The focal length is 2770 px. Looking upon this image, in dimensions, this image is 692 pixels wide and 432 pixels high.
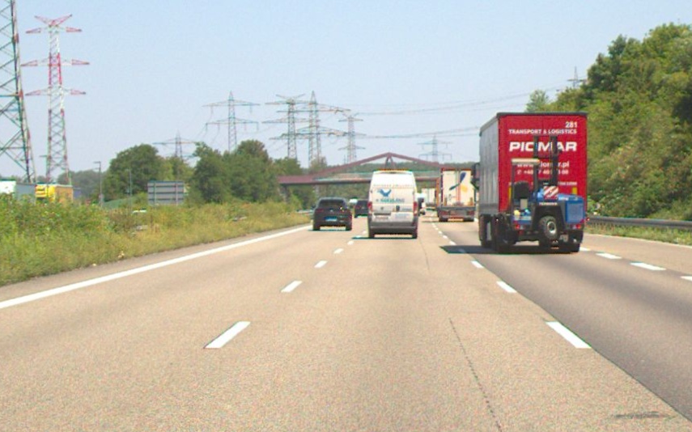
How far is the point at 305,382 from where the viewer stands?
73.6ft

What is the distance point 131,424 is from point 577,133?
198 feet

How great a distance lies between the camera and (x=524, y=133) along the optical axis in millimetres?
77752

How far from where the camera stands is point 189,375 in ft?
76.9

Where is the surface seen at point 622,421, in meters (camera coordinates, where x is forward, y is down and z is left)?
(18.61, 1.38, -1.86)

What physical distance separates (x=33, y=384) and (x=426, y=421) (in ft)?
14.9

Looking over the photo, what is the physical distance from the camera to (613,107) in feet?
256

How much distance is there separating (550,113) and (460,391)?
57.4 meters

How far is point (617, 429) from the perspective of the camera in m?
18.1

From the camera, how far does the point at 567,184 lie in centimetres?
7711

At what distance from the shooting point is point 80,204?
220ft

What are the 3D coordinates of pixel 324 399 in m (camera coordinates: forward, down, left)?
(20.37, 1.34, 0.16)

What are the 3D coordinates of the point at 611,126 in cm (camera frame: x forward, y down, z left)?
(7791, -251, -748)

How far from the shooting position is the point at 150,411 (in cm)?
1922

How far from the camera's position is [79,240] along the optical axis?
58.8 metres

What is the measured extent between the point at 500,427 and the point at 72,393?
4.12 metres
